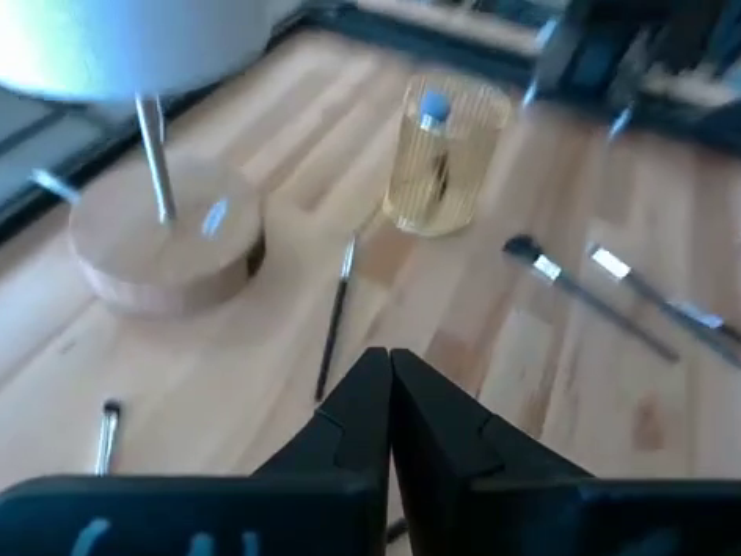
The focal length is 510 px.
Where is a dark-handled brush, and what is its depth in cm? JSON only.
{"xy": [521, 245], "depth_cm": 43.4}
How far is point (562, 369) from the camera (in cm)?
36.1
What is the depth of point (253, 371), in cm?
33.7
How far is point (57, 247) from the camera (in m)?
0.388
